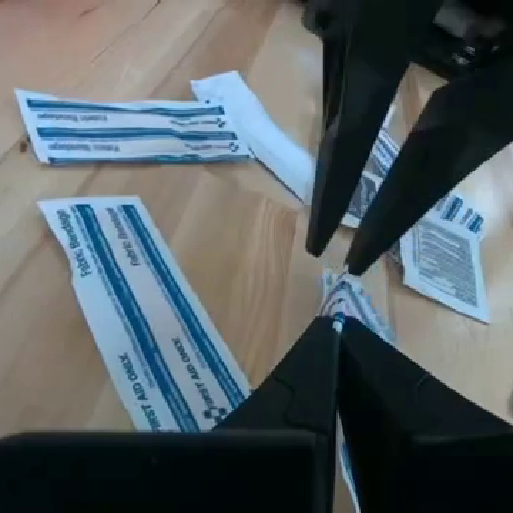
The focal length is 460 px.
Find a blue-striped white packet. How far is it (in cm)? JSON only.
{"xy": [154, 130], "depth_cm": 19.3}
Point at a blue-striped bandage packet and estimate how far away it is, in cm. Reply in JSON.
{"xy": [175, 375], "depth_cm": 12.7}
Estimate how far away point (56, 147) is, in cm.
16.3
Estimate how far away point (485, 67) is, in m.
0.12
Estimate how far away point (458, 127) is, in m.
0.13
